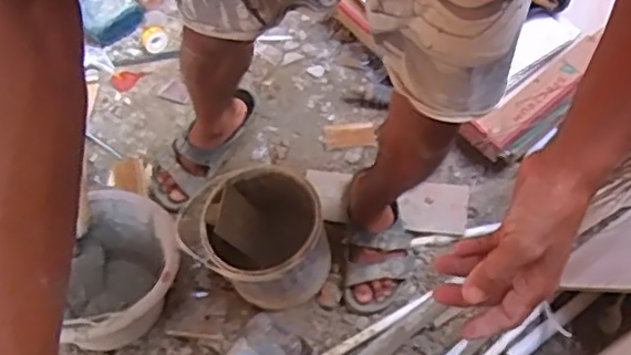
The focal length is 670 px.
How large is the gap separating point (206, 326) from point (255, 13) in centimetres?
57.0

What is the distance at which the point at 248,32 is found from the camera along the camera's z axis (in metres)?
0.724

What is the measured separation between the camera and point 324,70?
1340 mm

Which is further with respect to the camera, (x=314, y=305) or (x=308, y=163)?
(x=308, y=163)

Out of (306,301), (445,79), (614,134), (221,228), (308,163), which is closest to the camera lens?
(614,134)

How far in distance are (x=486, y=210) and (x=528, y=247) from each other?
0.815 meters

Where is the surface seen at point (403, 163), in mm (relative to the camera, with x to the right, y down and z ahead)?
(120, -20, 903)

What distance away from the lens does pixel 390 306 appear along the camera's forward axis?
112.2 centimetres

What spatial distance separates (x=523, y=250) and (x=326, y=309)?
716mm

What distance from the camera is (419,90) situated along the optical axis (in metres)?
0.719

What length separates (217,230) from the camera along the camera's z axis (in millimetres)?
1006

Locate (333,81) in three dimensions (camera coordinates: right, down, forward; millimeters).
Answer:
(37, -193, 1332)

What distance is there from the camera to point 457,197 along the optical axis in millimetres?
1191

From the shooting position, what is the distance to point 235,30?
0.721 metres

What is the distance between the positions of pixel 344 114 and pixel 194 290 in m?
0.433

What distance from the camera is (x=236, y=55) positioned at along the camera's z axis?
2.961 ft

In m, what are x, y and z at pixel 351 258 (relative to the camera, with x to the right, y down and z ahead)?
(0.061, 0.134, 1.126)

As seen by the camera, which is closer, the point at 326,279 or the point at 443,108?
the point at 443,108

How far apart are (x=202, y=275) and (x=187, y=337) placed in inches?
4.36

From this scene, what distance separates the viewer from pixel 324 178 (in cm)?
121.6

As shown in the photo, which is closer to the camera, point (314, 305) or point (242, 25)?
point (242, 25)

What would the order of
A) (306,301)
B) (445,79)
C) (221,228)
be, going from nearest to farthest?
(445,79) → (221,228) → (306,301)

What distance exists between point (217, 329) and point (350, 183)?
1.096ft
